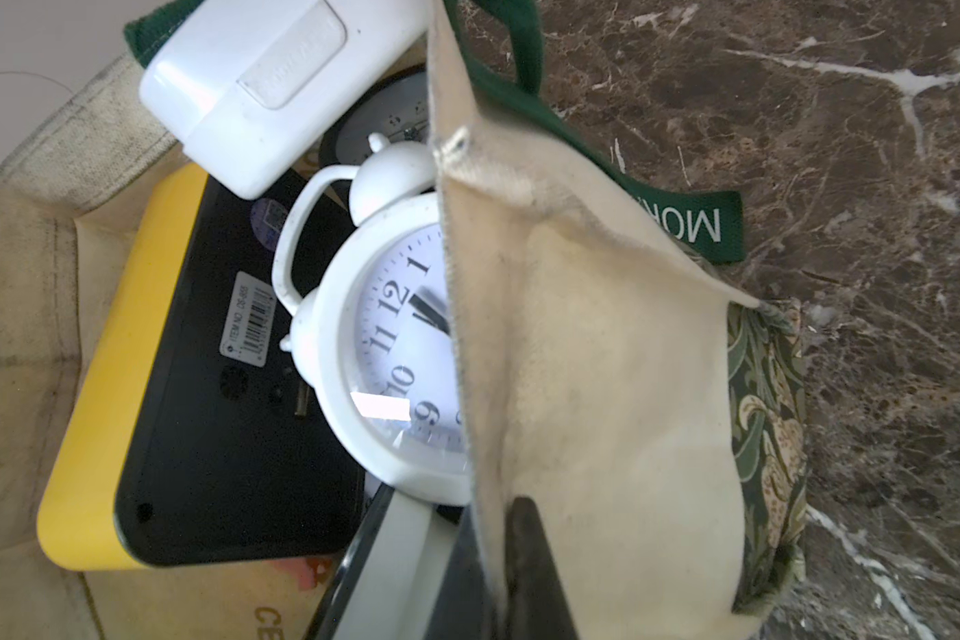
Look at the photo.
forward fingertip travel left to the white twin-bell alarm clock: 47 mm
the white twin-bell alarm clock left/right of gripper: left
